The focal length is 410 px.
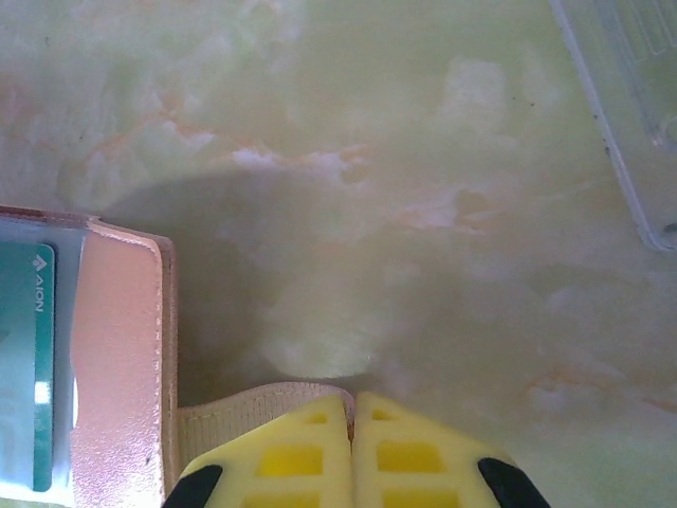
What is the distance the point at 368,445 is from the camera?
0.069 metres

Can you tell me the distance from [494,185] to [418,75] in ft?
0.102

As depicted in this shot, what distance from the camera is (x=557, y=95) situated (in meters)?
0.082

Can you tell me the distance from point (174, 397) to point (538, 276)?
0.299 feet

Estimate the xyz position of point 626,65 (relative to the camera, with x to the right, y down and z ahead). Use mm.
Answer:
(53, -35, 76)

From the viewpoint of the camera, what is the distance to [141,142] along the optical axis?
13.3 centimetres

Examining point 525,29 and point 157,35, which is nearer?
point 525,29

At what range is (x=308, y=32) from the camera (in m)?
0.106

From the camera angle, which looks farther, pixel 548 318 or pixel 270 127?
pixel 270 127

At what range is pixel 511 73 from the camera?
0.280ft

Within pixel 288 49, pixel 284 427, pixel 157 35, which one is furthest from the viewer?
pixel 157 35

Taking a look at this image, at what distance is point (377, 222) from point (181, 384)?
0.080 m

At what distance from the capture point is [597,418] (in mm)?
80

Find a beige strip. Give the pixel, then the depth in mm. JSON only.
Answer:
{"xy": [249, 411], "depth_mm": 111}

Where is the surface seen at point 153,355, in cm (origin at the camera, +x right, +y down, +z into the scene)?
(-4.7, 2.5, 10.3)

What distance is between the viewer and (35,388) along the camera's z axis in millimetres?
134

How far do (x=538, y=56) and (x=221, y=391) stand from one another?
0.380ft

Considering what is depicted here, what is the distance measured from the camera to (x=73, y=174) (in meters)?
0.148
